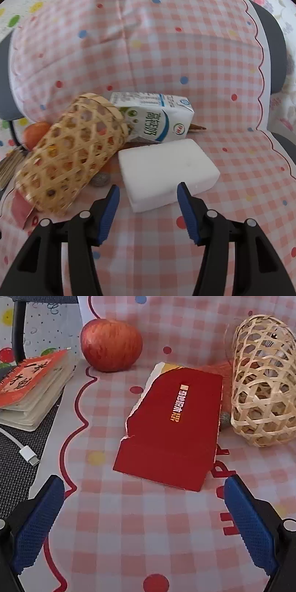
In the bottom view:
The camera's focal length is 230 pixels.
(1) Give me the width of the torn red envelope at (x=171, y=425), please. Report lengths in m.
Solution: 0.078
